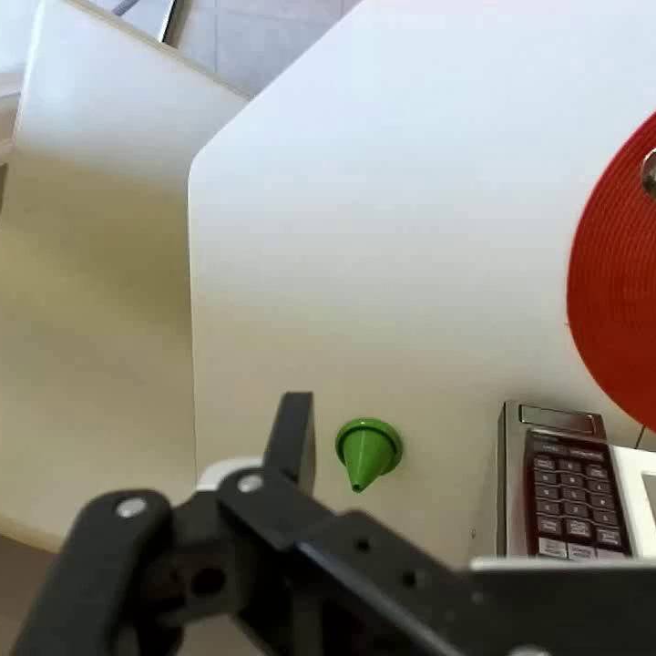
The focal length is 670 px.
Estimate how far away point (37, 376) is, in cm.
86.1
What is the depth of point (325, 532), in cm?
9.4
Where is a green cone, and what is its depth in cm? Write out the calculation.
Pixel: (368, 451)
Edges: (341, 462), (400, 436)
Span in the image = sqrt((400 - 341)**2 + (462 - 436)**2) = 64 px
Actual span ~ 6.6 cm
Distance = focal length * actual span / span in the image = 670 * 6.6 / 64 = 69.1 cm
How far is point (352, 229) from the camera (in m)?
0.592
